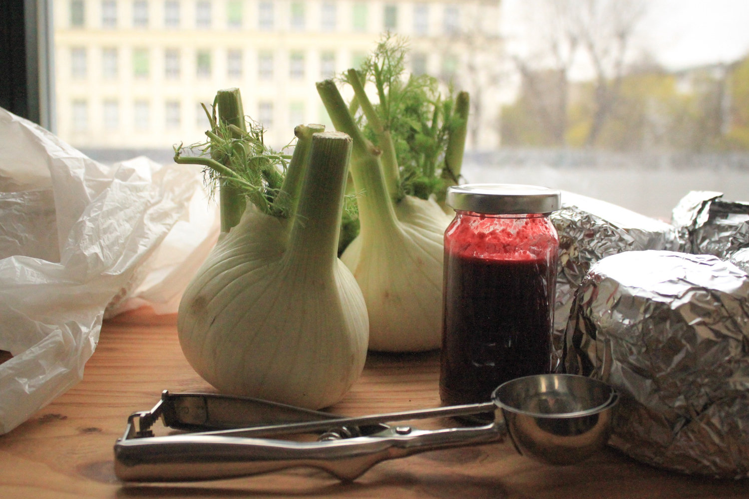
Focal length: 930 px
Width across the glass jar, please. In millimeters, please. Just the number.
61
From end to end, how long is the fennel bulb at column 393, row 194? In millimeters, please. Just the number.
206
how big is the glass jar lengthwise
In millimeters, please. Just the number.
120
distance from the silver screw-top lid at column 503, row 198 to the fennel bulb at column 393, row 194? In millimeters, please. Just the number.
152
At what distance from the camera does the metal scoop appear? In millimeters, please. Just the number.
457
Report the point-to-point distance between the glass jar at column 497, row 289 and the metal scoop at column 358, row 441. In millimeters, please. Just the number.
114
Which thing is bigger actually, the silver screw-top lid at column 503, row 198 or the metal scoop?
metal scoop
